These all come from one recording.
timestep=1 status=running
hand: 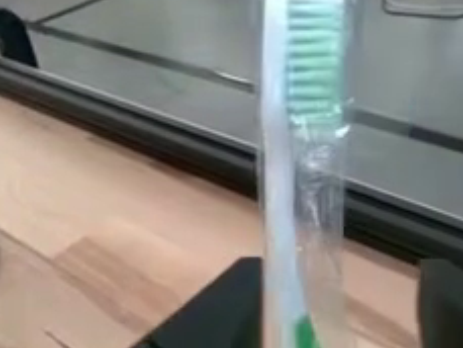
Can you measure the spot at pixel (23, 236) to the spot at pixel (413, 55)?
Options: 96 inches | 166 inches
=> 96 inches
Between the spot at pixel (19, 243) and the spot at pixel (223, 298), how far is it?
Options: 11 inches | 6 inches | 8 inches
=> 11 inches
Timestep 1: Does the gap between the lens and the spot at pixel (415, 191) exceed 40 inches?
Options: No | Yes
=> Yes
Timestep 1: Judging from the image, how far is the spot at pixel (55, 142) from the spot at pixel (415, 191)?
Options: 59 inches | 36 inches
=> 59 inches
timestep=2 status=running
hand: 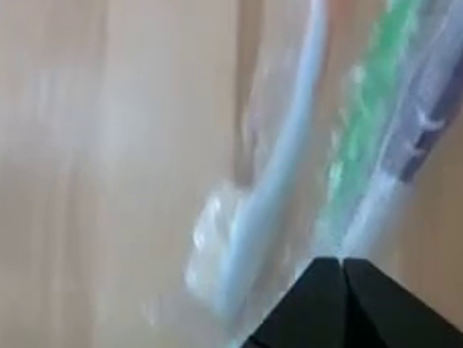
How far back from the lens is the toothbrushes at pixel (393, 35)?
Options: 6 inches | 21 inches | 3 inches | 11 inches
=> 6 inches
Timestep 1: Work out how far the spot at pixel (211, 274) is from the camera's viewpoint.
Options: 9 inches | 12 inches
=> 12 inches
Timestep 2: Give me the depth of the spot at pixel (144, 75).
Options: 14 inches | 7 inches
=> 7 inches
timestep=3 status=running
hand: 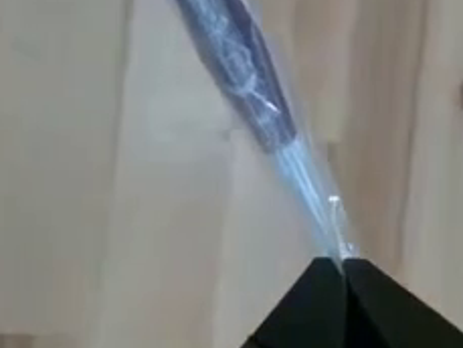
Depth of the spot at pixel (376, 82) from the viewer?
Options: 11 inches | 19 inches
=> 11 inches
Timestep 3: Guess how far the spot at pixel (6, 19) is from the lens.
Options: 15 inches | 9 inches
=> 9 inches
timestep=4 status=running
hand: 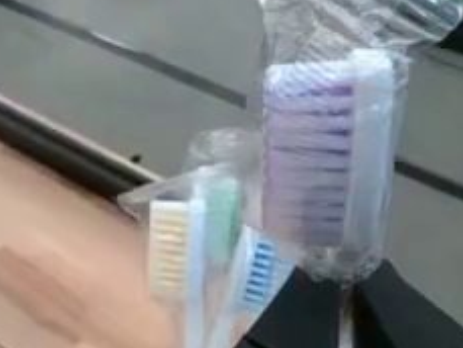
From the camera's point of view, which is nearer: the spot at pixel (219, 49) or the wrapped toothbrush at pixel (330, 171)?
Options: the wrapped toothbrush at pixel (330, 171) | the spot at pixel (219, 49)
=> the wrapped toothbrush at pixel (330, 171)
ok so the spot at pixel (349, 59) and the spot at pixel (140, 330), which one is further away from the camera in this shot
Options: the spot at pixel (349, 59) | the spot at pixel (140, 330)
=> the spot at pixel (140, 330)
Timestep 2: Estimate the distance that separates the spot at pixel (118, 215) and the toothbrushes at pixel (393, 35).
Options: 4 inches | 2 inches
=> 4 inches
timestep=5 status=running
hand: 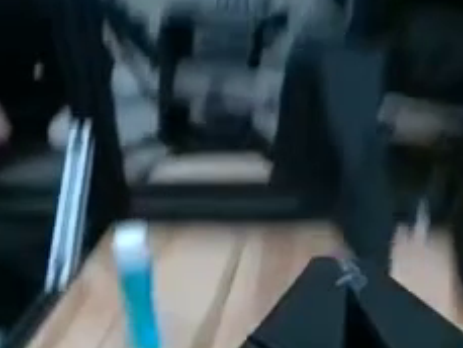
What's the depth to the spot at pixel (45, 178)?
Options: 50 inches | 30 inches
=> 30 inches
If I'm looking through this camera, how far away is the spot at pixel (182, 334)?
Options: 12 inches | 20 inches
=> 20 inches
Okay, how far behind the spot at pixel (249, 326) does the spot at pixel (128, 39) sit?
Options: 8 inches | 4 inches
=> 4 inches
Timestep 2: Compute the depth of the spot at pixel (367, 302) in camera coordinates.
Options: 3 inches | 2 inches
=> 3 inches
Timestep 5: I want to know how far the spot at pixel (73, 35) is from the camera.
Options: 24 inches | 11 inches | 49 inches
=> 24 inches
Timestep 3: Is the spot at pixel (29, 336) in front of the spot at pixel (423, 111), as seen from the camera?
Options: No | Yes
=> Yes
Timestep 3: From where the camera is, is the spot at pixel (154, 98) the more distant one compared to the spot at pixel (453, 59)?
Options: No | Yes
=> No
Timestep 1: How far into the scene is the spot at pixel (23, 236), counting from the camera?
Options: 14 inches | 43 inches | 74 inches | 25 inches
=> 14 inches
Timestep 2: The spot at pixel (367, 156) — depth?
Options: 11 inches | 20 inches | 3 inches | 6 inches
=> 6 inches
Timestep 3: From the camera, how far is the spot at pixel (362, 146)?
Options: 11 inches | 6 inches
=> 11 inches
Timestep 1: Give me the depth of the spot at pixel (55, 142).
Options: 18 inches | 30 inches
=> 18 inches
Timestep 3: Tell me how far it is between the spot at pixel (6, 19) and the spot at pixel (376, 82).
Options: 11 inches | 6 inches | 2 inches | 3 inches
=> 6 inches
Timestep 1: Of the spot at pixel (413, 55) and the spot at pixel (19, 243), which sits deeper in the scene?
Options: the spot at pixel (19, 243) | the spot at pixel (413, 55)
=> the spot at pixel (413, 55)
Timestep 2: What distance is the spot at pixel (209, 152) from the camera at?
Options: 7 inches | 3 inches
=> 7 inches
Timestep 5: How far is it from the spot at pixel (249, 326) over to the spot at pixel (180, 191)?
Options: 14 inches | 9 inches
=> 9 inches
